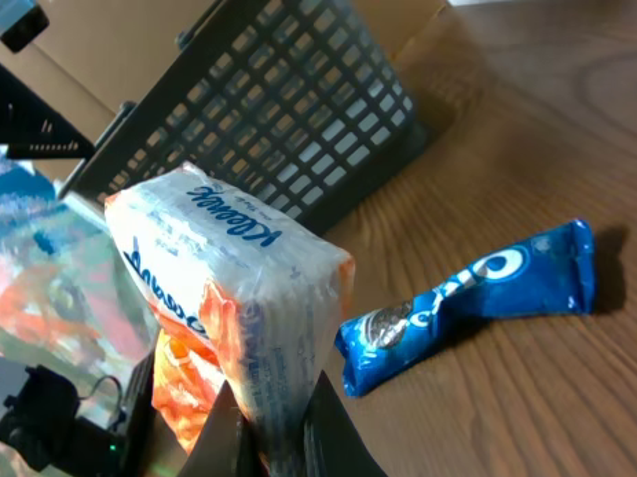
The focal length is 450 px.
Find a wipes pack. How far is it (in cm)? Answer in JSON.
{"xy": [244, 281], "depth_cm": 7.1}
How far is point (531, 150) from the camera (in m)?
0.380
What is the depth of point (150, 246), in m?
0.084
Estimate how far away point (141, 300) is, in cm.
113.4
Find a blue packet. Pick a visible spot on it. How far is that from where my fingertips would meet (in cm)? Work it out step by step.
Where the fingertips would meet: at (264, 409), depth ≈ 9.5 cm
Blue packet: at (531, 281), depth ≈ 25.8 cm
Ahead = object depth − fingertip depth = 25.8 − 9.5 = 16.3 cm
Right of the fingertips ≈ 15.5 cm
Down from the fingertips ≈ -1.4 cm
Distance = √(ahead² + right² + down²) = √(16.3² + 15.5² + (-1.4)²) = 22.5 cm
